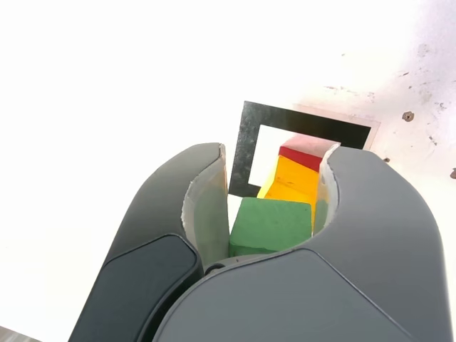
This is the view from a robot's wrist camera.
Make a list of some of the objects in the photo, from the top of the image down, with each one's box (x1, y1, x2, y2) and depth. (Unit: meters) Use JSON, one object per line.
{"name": "black square frame", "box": [229, 101, 370, 197], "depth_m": 0.230}
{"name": "red block", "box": [279, 146, 322, 172], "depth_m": 0.238}

